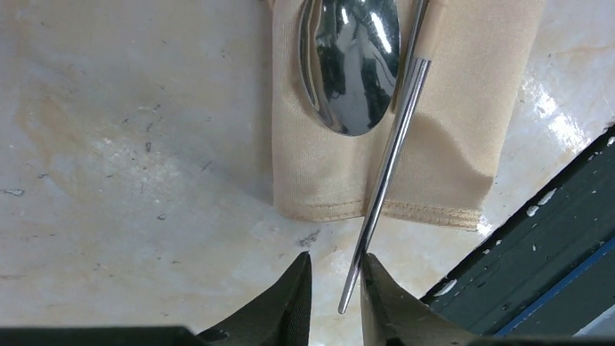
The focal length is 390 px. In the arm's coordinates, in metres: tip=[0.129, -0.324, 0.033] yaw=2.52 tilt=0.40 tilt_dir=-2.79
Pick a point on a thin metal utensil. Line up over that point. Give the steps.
Thin metal utensil: pixel (431, 22)
Where the gripper would land: (324, 232)
Error right in the image ≈ 0.030 m
Error up in the image ≈ 0.083 m
Image right, in the arm's axes = (cos(yaw), sin(yaw)) = (cos(2.52), sin(2.52)) = (-0.813, 0.582)
Image up, in the arm's axes = (-sin(yaw), cos(yaw)) = (-0.582, -0.813)
Move = error right × image right + error up × image up = 0.030 × (-0.813, 0.582) + 0.083 × (-0.582, -0.813) = (-0.073, -0.050) m
Goal = tip + move = (0.129, -0.324) + (-0.073, -0.050) = (0.056, -0.374) m
Distance to move = √((-0.073)² + (-0.050)²) = 0.088 m
Lined up before moving (within 0.02 m)? 0.088 ≥ 0.02, so no
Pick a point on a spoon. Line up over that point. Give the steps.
Spoon: pixel (350, 31)
Where the gripper would land: (324, 232)
Error right in the image ≈ 0.004 m
Error up in the image ≈ 0.082 m
Image right, in the arm's axes = (cos(yaw), sin(yaw)) = (cos(2.52), sin(2.52)) = (-0.813, 0.582)
Image up, in the arm's axes = (-sin(yaw), cos(yaw)) = (-0.582, -0.813)
Move = error right × image right + error up × image up = 0.004 × (-0.813, 0.582) + 0.082 × (-0.582, -0.813) = (-0.051, -0.064) m
Goal = tip + move = (0.129, -0.324) + (-0.051, -0.064) = (0.078, -0.388) m
Distance to move = √((-0.051)² + (-0.064)²) = 0.082 m
Lined up before moving (within 0.02 m)? 0.082 ≥ 0.02, so no
